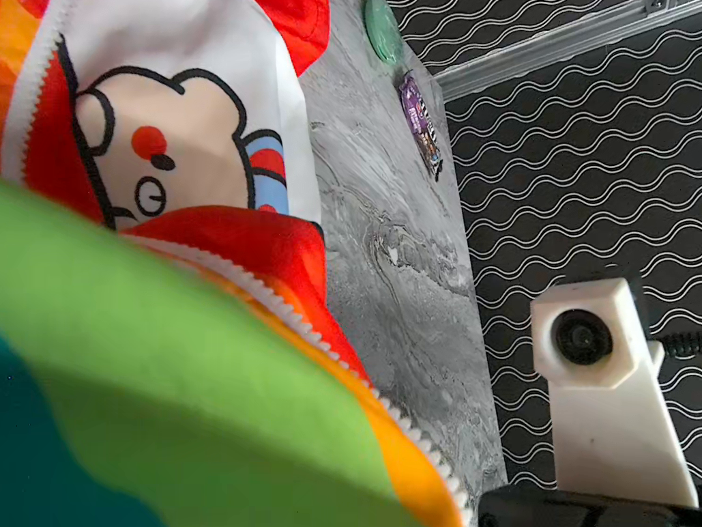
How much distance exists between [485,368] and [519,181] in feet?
0.993

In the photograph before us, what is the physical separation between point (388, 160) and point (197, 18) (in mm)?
313

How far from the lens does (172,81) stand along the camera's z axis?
0.677 feet

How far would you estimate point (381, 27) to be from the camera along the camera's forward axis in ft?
1.746

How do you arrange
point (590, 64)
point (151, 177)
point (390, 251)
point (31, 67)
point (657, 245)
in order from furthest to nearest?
1. point (590, 64)
2. point (657, 245)
3. point (390, 251)
4. point (151, 177)
5. point (31, 67)

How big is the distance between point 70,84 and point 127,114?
0.017m

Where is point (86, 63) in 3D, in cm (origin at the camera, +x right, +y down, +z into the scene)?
(-8.9, -6.6, 19.1)

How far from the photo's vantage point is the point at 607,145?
66.5cm

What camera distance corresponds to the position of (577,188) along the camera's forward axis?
68.5cm

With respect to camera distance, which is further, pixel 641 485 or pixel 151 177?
pixel 151 177

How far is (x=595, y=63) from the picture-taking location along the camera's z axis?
0.689 metres

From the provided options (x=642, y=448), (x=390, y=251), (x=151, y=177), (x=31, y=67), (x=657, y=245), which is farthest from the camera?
(x=657, y=245)

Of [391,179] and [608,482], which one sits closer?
[608,482]

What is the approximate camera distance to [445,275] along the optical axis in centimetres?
60.2

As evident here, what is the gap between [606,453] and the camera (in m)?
0.145

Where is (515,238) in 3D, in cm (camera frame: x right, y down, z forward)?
(28.1, -4.1, 73.6)

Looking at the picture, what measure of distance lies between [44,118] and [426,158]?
48.7 cm

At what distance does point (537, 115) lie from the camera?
73.6 cm

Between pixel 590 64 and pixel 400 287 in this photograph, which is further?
pixel 590 64

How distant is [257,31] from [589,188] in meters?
0.614

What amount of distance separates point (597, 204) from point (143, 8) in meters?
0.657

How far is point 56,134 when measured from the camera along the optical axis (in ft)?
0.588

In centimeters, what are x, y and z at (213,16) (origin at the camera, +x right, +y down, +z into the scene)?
(-5.5, -9.9, 22.0)
